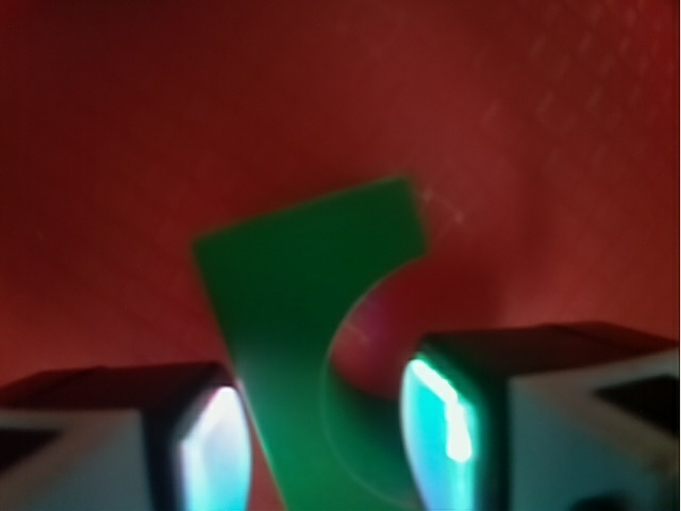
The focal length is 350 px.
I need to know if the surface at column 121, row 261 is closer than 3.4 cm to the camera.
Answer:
No.
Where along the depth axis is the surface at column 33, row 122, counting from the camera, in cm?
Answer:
7.1 cm.
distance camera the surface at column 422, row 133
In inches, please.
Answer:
2.9 in.
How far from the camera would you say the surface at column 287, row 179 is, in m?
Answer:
0.075 m.
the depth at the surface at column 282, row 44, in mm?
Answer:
71 mm.
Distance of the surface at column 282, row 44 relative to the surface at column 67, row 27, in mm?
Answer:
47 mm.
